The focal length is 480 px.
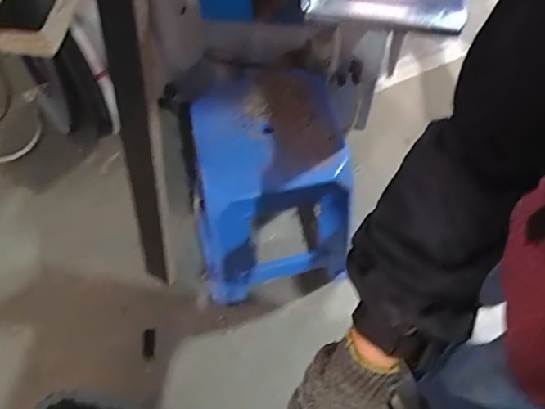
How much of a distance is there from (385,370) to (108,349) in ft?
2.612

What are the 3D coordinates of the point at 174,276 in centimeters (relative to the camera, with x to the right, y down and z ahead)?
(-23.2, 17.0, 114.4)

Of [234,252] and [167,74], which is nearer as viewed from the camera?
[234,252]

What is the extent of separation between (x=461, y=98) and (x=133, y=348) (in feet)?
3.061

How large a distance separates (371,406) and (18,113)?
122.8 centimetres

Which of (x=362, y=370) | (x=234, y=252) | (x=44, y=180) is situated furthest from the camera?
(x=44, y=180)

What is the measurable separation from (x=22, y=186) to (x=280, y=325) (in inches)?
29.34

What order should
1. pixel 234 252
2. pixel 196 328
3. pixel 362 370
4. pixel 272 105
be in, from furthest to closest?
pixel 196 328 → pixel 234 252 → pixel 272 105 → pixel 362 370

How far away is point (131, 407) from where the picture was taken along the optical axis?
94.0 centimetres

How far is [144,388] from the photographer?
1.041 m

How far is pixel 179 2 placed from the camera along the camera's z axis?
94.2cm

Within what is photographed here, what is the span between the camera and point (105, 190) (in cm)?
127.3

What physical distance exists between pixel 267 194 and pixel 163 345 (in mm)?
494

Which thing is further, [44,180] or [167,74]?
[44,180]

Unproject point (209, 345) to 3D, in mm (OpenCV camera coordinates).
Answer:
(-142, 317, 1082)

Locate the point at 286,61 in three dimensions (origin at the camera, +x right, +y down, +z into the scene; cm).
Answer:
(3.0, -29.9, 100.9)

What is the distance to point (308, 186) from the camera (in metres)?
0.844

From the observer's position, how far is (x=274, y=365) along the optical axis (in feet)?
3.419

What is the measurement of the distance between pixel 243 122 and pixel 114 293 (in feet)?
1.703

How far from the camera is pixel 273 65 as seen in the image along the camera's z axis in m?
1.007

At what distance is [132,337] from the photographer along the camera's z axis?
1.076 meters

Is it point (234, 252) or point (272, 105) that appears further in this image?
point (234, 252)

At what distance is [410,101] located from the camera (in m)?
1.330
